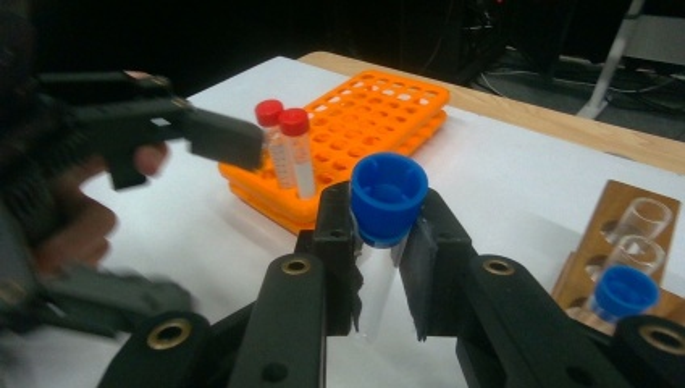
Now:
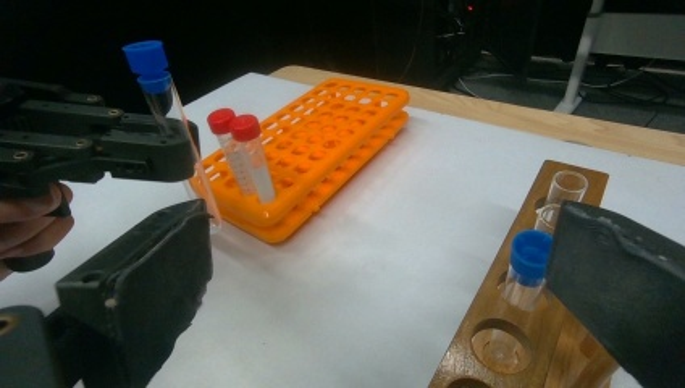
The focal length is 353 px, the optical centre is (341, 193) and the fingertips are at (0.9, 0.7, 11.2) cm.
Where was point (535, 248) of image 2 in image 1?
[624, 284]
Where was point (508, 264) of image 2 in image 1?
[588, 294]
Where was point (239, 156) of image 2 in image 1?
[284, 149]
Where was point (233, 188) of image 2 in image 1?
[270, 179]
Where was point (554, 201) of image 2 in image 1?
[632, 230]
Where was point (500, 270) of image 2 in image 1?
[570, 296]
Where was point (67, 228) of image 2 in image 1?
[111, 223]
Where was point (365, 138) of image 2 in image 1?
[406, 136]
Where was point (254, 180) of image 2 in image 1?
[296, 175]
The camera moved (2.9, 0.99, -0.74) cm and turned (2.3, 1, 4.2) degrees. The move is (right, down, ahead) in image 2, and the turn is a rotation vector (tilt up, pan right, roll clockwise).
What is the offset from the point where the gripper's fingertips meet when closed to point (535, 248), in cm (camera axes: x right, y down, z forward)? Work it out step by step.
Same point in image 1: (624, 284)
Lens distortion: small
Without the rotation = (624, 284) rotated by (-2.3, -1, -4.2) degrees = (623, 277)
Parallax in x = 623 - 535 = 88 px
Pixels from centre = 623 - 341 = 282 px
Depth = (focal length * move right - pixels from centre * move ahead) / parallax = (353 * 2.9 - 282 * (-0.74)) / 88 = (1023.7 - (-208.68)) / 88 = 1232.38 / 88 = 14.0 cm
Right of the camera = (x - centre x) * depth / focal length = (535 - 341) * 14.0 / 353 = 7.7 cm
Down from the camera = (y - centre y) * depth / focal length = (248 - 193) * 14.0 / 353 = 2.2 cm
From the fingertips = (right, down, depth) - fingertips = (7.7, 2.2, 14.0) - (0.9, 0.7, 11.2) = (6.8, 1.5, 2.8) cm
Between the fingers? no
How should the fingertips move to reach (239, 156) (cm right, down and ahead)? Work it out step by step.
Same point in image 1: (284, 149)
Lens distortion: small
Without the rotation = (284, 149) rotated by (-2.3, -1, -4.2) degrees = (275, 168)
Parallax in x = 275 - 239 = 36 px
Pixels from centre = 275 - 341 = -66 px
Depth = (focal length * move right - pixels from centre * move ahead) / parallax = (353 * 2.9 - (-66) * (-0.74)) / 36 = (1023.7 - 48.84) / 36 = 974.86 / 36 = 27.1 cm
Right of the camera = (x - centre x) * depth / focal length = (239 - 341) * 27.1 / 353 = -7.8 cm
Down from the camera = (y - centre y) * depth / focal length = (156 - 193) * 27.1 / 353 = -2.8 cm
From the fingertips = (right, down, depth) - fingertips = (-7.8, -2.8, 27.1) - (0.9, 0.7, 11.2) = (-8.7, -3.5, 15.9) cm
Between the fingers? no
